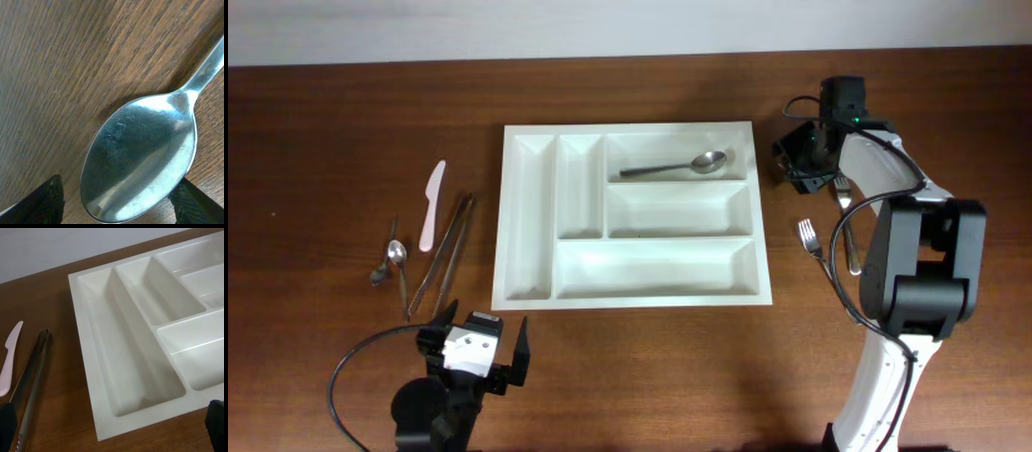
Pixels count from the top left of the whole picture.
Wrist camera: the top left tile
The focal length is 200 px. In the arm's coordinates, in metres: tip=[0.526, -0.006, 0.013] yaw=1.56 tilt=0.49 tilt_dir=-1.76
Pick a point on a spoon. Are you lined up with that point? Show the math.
Spoon: at (140, 158)
Going straight down, the gripper lands at: (116, 185)
Offset right in the image ≈ 0.010 m
Offset up in the image ≈ 0.016 m
Image right, in the arm's axes = (cos(yaw), sin(yaw)) = (cos(1.56), sin(1.56)) = (0.011, 1.000)
Image up, in the arm's axes = (-sin(yaw), cos(yaw)) = (-1.000, 0.011)
Move = offset right * image right + offset up * image up = 0.010 * (0.011, 1.000) + 0.016 * (-1.000, 0.011) = (-0.016, 0.010) m
New position = tip + move = (0.526, -0.006) + (-0.016, 0.010) = (0.510, 0.004) m
Distance to move = sqrt((-0.016)^2 + 0.010^2) = 0.019 m
Lined up (within 0.02 m)? 0.019 < 0.02, so yes
